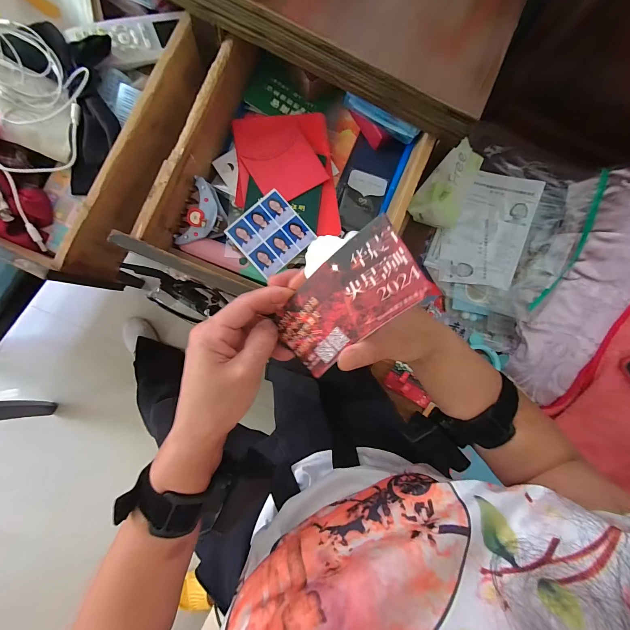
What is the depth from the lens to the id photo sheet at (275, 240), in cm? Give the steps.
Opposite edges: (246, 259), (297, 213)
Real size parallel to the image plane ≈ 8.8 cm
Size in the image = √((297 - 246)² + (259 - 213)²) = 69 px
Focal length ≈ 310 px
Depth = focal length × real size / size in the image = 310 × 8.8 / 69 = 39.5 cm
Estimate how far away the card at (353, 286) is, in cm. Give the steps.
Opposite edges: (285, 345), (410, 252)
Real size parallel to the image plane ≈ 10.8 cm
Size in the image = √((410 - 285)² + (345 - 252)²) = 156 px
Depth = focal length × real size / size in the image = 310 × 10.8 / 156 = 21.5 cm
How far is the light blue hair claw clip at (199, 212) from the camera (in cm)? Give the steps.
Opposite edges: (202, 177), (179, 246)
Real size parallel to the image plane ≈ 9.1 cm
Size in the image = √((202 - 179)² + (246 - 177)²) = 73 px
Depth = focal length × real size / size in the image = 310 × 9.1 / 73 = 38.6 cm
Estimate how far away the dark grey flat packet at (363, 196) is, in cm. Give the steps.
Opposite edges: (367, 172), (347, 231)
Real size parallel to the image plane ≈ 8.8 cm
Size in the image = √((367 - 347)² + (231 - 172)²) = 62 px
Depth = focal length × real size / size in the image = 310 × 8.8 / 62 = 44.0 cm
